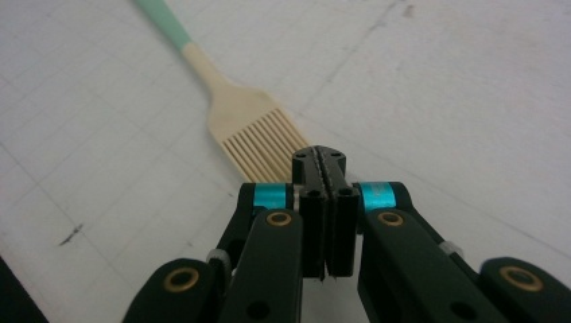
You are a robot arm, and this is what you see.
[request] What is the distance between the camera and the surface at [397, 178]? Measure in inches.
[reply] 4.5 in
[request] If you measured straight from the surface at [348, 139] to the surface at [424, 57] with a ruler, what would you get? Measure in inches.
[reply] 2.4 in
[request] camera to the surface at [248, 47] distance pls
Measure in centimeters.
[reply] 15.8 cm
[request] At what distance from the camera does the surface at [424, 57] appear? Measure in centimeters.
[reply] 14.2 cm
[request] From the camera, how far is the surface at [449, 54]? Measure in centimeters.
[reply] 14.1 cm
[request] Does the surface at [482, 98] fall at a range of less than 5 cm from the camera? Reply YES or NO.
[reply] NO
